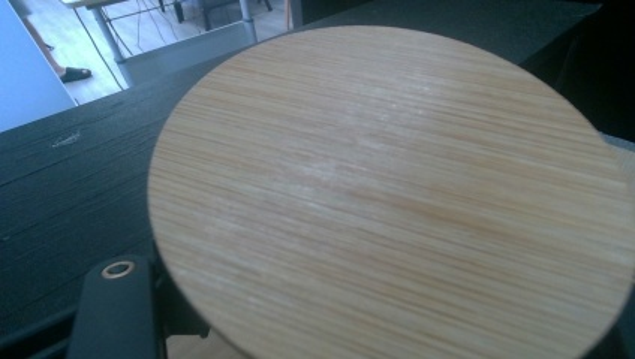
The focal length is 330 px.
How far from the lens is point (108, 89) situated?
209.1 cm

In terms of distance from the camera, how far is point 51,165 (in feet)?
0.570

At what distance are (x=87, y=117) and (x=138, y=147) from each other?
0.063 m

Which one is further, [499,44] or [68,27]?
[68,27]

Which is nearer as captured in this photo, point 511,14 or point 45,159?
point 45,159

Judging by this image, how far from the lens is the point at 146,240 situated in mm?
131

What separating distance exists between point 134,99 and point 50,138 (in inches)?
2.17

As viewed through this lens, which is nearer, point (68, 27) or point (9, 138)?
point (9, 138)

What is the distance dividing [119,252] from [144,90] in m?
0.149

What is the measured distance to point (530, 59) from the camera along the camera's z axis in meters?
0.229

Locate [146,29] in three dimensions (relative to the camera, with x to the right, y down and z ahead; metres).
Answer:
(-1.478, -1.299, 2.778)

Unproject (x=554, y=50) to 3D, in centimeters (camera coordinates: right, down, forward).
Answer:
(18.5, -10.1, 25.2)

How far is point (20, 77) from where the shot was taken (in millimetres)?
1312

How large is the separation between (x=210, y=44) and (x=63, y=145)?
164.0 cm

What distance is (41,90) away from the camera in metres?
1.370

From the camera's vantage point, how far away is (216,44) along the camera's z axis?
1645 millimetres

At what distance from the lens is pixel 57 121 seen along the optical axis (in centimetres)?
21.0
